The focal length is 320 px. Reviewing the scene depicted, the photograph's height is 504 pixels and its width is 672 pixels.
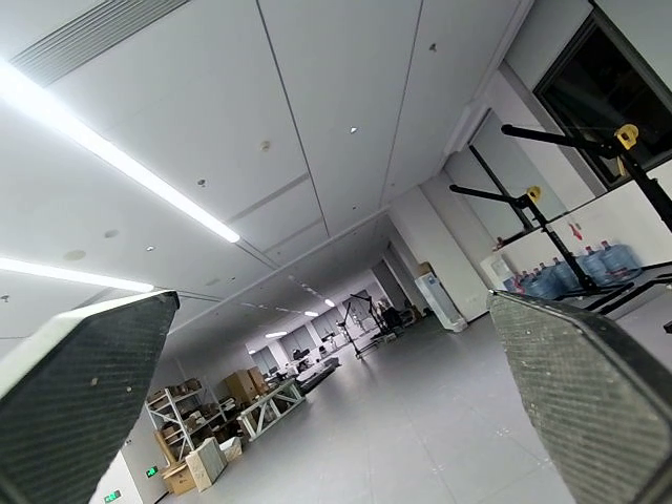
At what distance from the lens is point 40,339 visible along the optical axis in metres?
0.061

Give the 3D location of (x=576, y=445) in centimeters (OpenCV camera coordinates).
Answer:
(5.3, 3.8, 7.0)

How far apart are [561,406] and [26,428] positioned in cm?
10.7

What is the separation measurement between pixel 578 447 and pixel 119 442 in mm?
107

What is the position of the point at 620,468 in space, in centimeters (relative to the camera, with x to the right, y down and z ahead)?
(5.4, 3.7, 5.9)

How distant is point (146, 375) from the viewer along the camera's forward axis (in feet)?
0.288

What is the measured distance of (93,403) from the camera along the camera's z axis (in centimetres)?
6.9

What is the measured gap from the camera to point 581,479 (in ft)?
0.227

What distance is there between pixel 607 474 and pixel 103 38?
2005mm

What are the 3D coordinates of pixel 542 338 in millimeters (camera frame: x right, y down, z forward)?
(49, 15, 76)

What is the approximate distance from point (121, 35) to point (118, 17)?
78 mm

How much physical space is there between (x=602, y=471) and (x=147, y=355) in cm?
10.8

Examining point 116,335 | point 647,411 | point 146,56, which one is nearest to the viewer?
point 647,411

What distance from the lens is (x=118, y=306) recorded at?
0.074 m

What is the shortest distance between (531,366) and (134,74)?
208.9 centimetres

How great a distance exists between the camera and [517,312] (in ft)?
0.277

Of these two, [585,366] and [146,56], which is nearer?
[585,366]

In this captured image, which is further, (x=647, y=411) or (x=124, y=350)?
(x=124, y=350)

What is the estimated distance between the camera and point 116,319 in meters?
0.074

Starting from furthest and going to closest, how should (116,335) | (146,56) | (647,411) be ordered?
(146,56) > (116,335) > (647,411)

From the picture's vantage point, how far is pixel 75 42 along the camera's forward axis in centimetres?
133.4

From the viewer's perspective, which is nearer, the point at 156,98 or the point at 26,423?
the point at 26,423

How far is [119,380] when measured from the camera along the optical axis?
7.7cm
